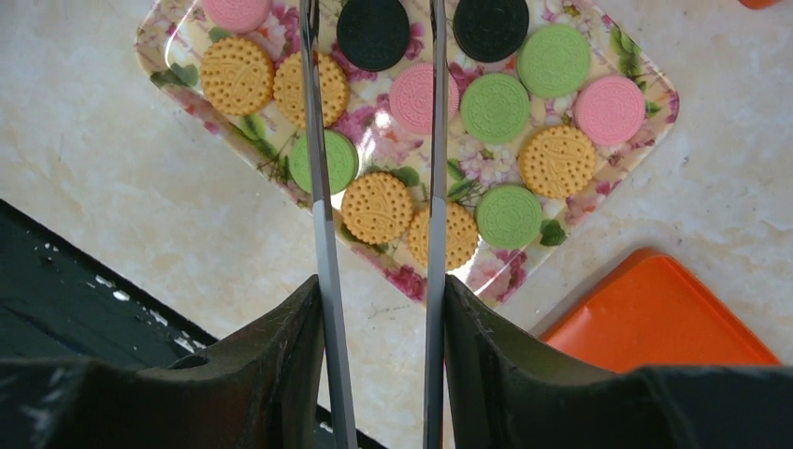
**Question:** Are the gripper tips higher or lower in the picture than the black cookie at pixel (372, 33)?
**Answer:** lower

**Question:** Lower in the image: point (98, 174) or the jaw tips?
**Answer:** the jaw tips

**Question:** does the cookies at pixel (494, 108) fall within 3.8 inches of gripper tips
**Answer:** no

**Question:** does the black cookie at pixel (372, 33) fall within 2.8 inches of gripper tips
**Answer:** no

